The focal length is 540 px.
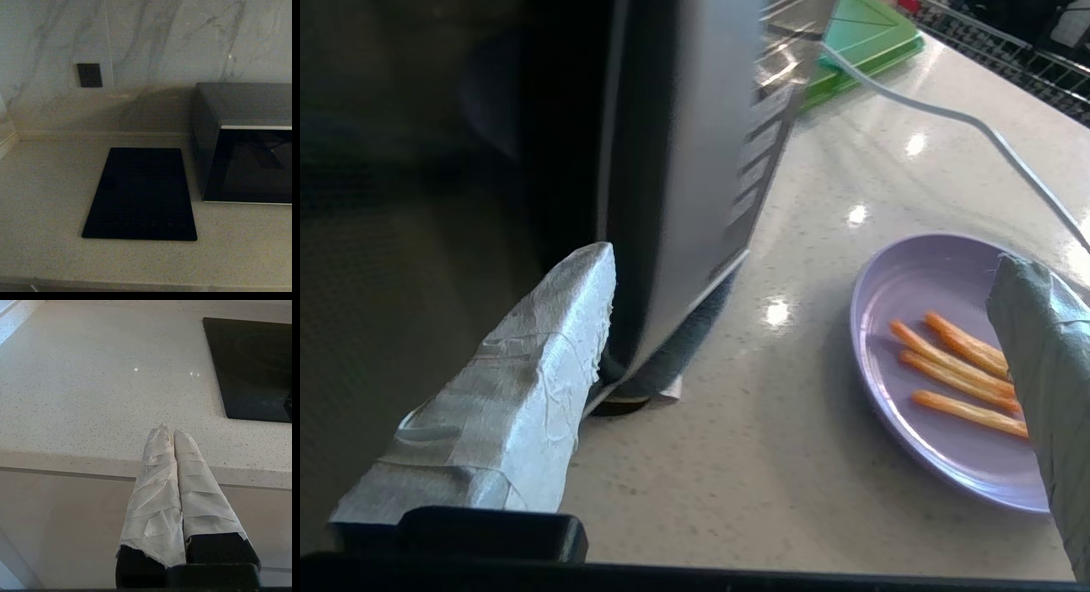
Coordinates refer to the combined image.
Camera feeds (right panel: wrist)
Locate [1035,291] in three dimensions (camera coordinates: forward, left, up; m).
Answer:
(0.104, -0.070, 0.001)

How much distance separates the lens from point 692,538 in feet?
0.858

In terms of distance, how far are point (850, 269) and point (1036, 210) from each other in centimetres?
21.2

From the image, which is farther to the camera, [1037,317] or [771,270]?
[771,270]

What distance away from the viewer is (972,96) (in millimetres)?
539

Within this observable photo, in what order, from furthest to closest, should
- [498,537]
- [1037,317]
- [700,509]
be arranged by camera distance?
[700,509] → [1037,317] → [498,537]

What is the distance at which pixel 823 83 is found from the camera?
46.7 cm

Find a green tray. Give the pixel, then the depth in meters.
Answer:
(868, 43), 0.510 meters

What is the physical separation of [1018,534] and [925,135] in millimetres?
347

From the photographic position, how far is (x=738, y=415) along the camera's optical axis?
1.002 feet

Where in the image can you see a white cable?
(1021, 168)

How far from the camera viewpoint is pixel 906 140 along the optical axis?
47.7 centimetres

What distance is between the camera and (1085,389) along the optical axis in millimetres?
83

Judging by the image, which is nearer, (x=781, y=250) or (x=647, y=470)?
(x=647, y=470)

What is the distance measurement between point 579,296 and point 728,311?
240mm

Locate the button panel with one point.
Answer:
(749, 160)

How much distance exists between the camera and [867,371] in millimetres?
308

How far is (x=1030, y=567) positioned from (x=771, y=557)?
0.150m

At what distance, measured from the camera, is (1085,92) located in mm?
855

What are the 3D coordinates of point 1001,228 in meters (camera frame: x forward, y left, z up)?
(0.430, -0.256, 0.057)
